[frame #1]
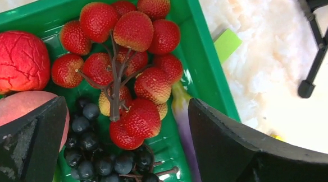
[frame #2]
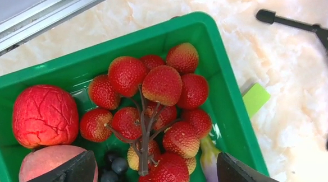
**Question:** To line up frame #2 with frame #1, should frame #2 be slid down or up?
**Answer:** Up

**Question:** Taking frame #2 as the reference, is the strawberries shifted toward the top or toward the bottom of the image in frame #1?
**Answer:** Toward the top

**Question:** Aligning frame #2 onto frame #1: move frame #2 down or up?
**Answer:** Up

